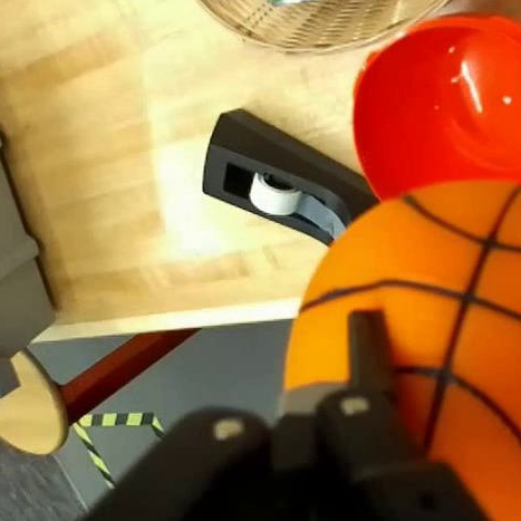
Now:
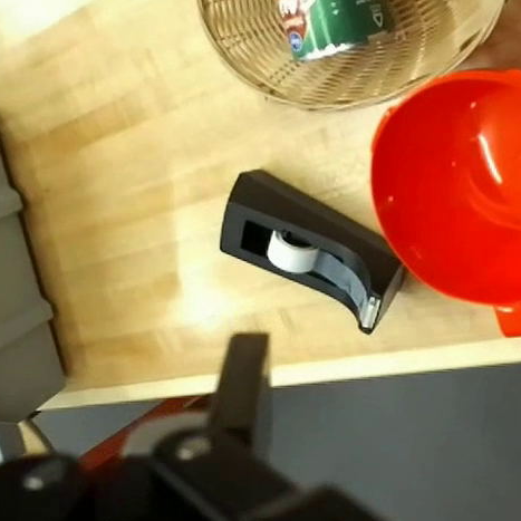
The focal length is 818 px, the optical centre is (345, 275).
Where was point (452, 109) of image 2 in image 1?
[433, 54]
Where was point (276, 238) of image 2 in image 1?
[258, 180]
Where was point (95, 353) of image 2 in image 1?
[83, 288]
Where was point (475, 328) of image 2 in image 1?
hidden
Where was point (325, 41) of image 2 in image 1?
out of view
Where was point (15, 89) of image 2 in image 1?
out of view
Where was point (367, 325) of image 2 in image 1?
hidden
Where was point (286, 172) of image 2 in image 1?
[267, 111]
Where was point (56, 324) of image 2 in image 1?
[42, 260]
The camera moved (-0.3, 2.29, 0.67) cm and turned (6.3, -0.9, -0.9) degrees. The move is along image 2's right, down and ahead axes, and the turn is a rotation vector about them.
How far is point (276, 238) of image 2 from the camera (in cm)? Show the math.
In image 1: (258, 180)
Lens distortion: small
Without the rotation = (258, 180) rotated by (-6.3, 0.9, 0.9) degrees = (272, 269)
Parallax in y = 269 − 238 = 31 px
Pixels from centre = 269 − 275 = -6 px
Depth = (focal length × move down − pixels from centre × move ahead) / parallax = (818 × 2.29 − (-6) × 0.67) / 31 = (1873.22 − (-4.02)) / 31 = 1877.24 / 31 = 60.6 cm
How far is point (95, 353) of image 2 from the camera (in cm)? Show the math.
In image 1: (83, 288)
Lens distortion: small
Without the rotation = (83, 288) rotated by (-6.3, 0.9, 0.9) degrees = (94, 374)
Parallax in y = 374 − 353 = 21 px
Pixels from centre = 374 − 275 = 99 px
Depth = (focal length × move down − pixels from centre × move ahead) / parallax = (818 × 2.29 − 99 × 0.67) / 21 = (1873.22 − 66.33) / 21 = 1806.89 / 21 = 86.0 cm
